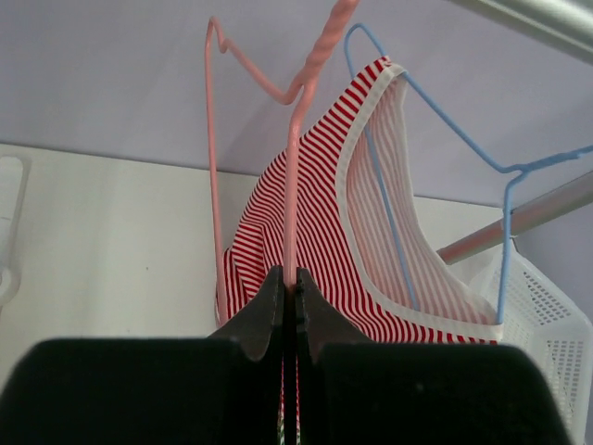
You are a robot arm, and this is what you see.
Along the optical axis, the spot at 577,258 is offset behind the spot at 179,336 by 29.6 in.
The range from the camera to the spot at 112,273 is 20.5 in.
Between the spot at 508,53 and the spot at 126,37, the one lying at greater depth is the spot at 508,53.
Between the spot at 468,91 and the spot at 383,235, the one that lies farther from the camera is the spot at 468,91.
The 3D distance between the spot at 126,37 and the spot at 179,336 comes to 16.7 in.
